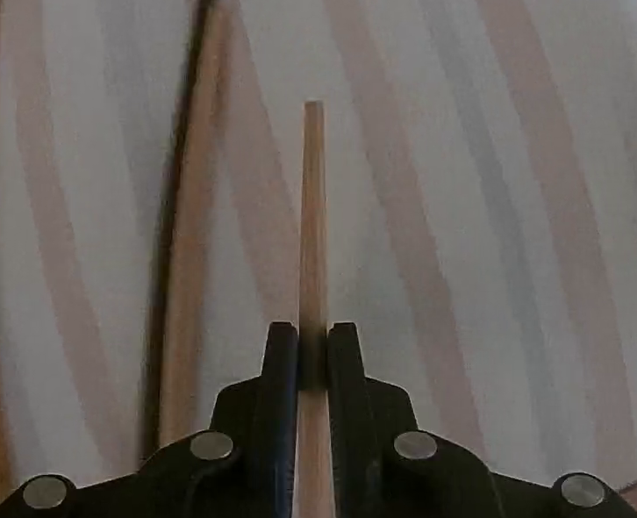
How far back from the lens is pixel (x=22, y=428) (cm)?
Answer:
about 15.9 cm
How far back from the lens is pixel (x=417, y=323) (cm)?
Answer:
about 15.1 cm
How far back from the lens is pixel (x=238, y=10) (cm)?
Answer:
about 15.4 cm
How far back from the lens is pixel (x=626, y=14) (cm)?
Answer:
about 14.5 cm
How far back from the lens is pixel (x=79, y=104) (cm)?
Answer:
about 15.4 cm
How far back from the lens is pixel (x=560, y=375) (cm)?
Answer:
about 14.6 cm
